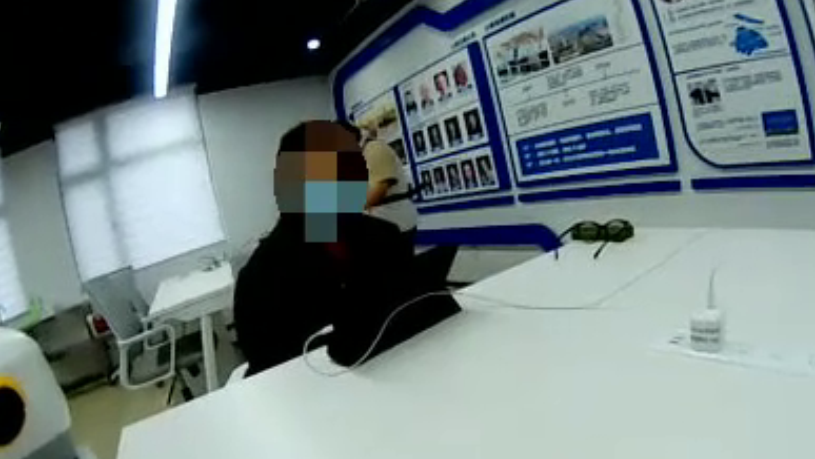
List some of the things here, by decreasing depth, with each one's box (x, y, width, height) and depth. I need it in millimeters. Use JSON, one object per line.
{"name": "white window blind", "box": [55, 93, 168, 187], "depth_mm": 3587}
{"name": "gray office chair", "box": [84, 267, 118, 133], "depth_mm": 1931}
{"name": "white desk", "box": [147, 263, 87, 127], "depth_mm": 1829}
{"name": "sunglasses", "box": [556, 219, 78, 40], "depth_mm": 981}
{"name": "black laptop", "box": [326, 246, 135, 120], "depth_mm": 701}

